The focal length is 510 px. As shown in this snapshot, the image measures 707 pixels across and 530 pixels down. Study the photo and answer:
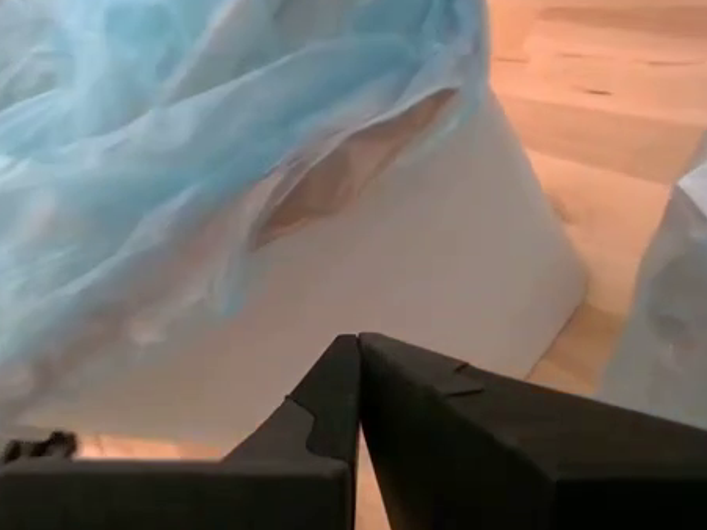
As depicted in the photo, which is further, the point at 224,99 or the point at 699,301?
the point at 699,301

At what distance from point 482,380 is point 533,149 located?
0.366m

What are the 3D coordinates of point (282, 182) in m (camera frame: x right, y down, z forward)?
(-0.016, -0.019, 0.115)

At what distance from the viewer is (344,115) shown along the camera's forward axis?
0.391 feet

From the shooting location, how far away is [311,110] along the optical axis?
0.117m

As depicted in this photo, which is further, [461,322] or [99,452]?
[99,452]

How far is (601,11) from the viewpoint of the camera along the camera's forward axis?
1.379 feet

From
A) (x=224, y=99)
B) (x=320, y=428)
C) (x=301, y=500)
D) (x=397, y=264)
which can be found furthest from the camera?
(x=397, y=264)

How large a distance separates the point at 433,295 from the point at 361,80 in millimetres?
112

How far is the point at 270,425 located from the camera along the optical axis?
0.066 metres

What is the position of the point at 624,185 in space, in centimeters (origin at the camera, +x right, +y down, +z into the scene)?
(17.8, -5.2, 35.1)

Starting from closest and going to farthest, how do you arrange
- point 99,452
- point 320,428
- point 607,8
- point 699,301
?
point 320,428 → point 699,301 → point 607,8 → point 99,452

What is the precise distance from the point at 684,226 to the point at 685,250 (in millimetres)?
10

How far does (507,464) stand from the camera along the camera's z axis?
0.170ft

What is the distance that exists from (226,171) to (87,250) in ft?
0.124

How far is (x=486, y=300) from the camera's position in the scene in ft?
0.810

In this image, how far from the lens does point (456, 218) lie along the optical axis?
20.0 cm

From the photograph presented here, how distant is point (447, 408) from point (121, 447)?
1.941 ft

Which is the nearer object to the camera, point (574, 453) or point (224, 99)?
point (574, 453)

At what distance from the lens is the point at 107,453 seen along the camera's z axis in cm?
56.2

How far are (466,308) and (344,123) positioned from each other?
0.461 ft

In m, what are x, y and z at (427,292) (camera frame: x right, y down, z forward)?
(0.029, 0.011, 0.209)

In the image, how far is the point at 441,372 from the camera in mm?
78
